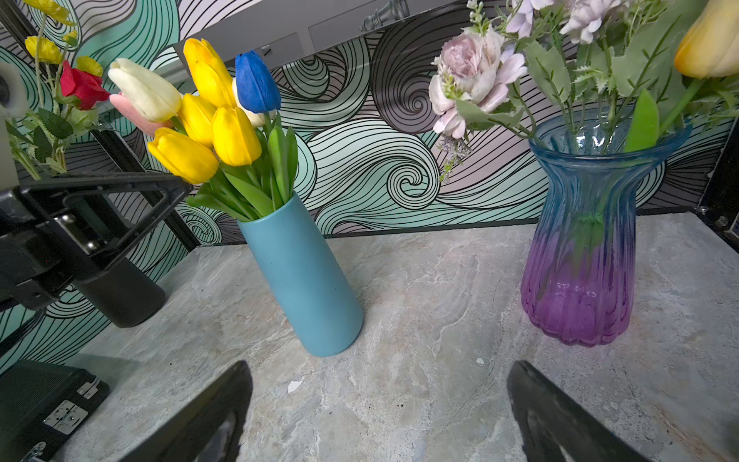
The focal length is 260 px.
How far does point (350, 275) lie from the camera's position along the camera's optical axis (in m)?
0.509

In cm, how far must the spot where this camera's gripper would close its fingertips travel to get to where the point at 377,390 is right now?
27.0

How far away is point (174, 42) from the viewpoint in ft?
1.626

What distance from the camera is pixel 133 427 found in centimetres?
37.6

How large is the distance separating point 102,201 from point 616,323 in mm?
480

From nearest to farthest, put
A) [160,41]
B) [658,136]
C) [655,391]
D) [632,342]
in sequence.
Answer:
[658,136]
[655,391]
[632,342]
[160,41]

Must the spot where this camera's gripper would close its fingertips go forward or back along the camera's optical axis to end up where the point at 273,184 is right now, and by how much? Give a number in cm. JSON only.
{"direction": "forward", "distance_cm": 15.7}

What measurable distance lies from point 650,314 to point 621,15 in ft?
1.031

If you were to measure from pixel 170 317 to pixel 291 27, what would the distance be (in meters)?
0.586

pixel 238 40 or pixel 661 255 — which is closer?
pixel 238 40

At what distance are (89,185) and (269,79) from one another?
145mm

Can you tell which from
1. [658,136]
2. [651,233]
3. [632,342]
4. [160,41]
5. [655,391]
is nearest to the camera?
[658,136]

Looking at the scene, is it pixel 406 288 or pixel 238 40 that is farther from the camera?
pixel 406 288

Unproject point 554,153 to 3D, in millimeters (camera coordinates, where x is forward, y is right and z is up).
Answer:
(207, 143, 56)

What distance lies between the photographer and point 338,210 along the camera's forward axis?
630mm

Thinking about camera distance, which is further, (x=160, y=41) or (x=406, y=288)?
(x=160, y=41)

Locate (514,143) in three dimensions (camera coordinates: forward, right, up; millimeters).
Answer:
(459, 244, 140)

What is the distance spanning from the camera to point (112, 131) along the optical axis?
659 mm

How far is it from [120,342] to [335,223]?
502mm

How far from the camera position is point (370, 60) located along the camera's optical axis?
0.441 metres

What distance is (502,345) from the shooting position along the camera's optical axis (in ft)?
1.086

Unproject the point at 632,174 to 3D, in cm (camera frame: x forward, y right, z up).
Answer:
(18.8, 18.7, 3.7)

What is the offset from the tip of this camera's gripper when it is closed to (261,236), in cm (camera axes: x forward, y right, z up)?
(17.2, -11.9, 4.3)

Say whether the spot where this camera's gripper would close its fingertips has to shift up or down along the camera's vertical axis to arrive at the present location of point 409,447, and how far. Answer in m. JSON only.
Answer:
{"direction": "down", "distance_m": 0.166}

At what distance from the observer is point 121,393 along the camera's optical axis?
43.0cm

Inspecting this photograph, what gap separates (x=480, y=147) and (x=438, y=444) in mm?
423

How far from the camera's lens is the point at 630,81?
18.3 cm
